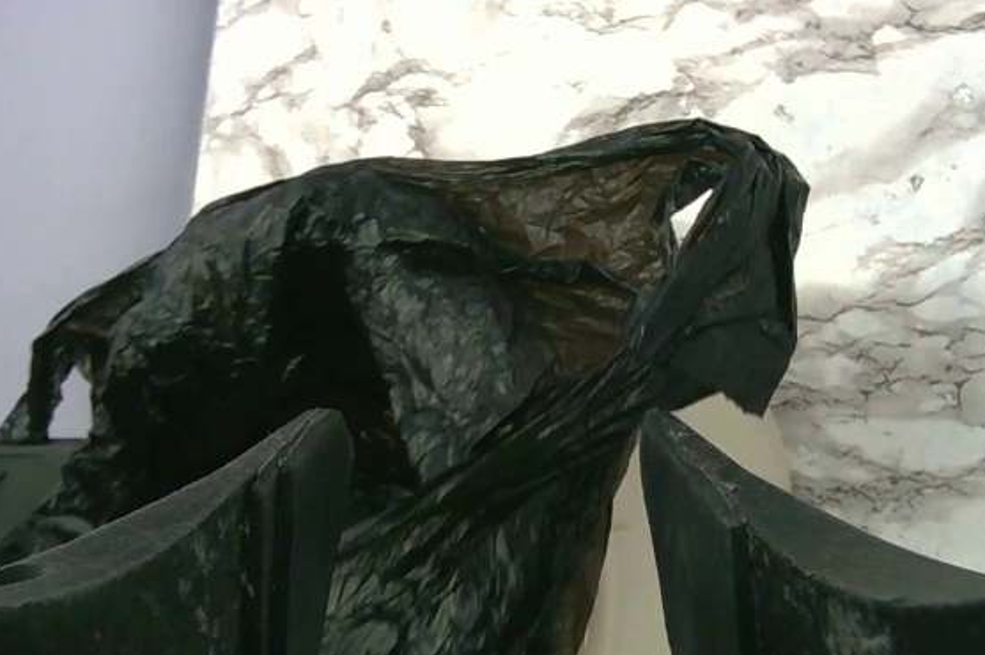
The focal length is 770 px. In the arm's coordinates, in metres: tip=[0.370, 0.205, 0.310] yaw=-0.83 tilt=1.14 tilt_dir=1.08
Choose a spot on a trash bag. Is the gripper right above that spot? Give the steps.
Trash bag: at (473, 303)
Where the gripper would land: (597, 431)
Error right in the image ≈ -0.038 m
Error up in the image ≈ 0.035 m
Image right, in the arm's axes = (cos(yaw), sin(yaw)) = (cos(-0.83), sin(-0.83)) = (0.675, -0.738)
Image up, in the arm's axes = (-sin(yaw), cos(yaw)) = (0.738, 0.675)
Move = error right * image right + error up * image up = -0.038 * (0.675, -0.738) + 0.035 * (0.738, 0.675) = (0.000, 0.052) m
Target = tip + move = (0.370, 0.205) + (0.000, 0.052) = (0.370, 0.257) m
Distance to move = sqrt(0.000^2 + 0.052^2) = 0.052 m
Lined up (within 0.02 m)? 0.052 >= 0.02, so no
